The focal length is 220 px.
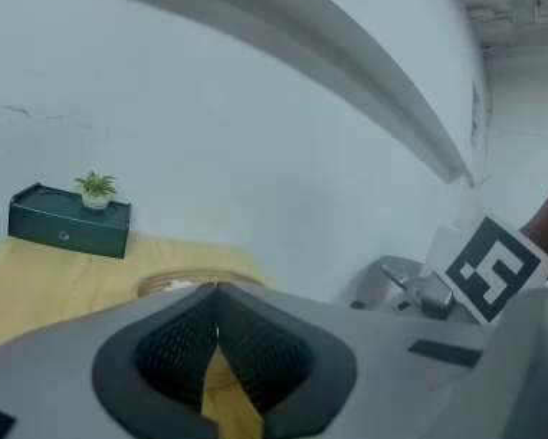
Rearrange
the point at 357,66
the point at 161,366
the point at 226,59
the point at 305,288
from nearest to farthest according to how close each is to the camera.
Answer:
the point at 161,366
the point at 226,59
the point at 357,66
the point at 305,288

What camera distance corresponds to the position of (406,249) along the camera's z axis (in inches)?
65.53

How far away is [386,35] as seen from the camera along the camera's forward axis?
0.59 meters

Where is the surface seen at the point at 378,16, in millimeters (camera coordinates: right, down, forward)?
(410, -647, 549)

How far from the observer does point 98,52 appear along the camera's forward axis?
29.0cm

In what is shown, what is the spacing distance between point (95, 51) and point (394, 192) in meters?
1.47

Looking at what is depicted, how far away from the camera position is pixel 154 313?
0.234 feet

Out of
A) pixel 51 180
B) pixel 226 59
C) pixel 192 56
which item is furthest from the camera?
pixel 226 59

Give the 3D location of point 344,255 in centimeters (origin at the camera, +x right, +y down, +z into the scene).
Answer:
(34.7, 17.8, 110.8)

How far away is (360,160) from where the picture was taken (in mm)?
950

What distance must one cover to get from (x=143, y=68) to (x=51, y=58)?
228 millimetres

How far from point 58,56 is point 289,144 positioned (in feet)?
2.29

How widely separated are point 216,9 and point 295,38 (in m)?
0.28

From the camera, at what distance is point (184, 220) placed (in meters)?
0.57

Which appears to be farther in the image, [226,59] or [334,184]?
[334,184]

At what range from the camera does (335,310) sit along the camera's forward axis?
0.09m

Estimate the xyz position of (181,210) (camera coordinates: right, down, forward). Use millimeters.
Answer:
(-246, -19, 552)

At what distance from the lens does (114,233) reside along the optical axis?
348 mm

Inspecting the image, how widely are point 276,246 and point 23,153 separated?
81.6 centimetres

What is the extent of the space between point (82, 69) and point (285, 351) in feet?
1.96

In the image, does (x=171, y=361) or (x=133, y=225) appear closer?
(x=171, y=361)

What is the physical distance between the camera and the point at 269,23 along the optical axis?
51.0cm

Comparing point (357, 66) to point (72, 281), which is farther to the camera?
point (357, 66)
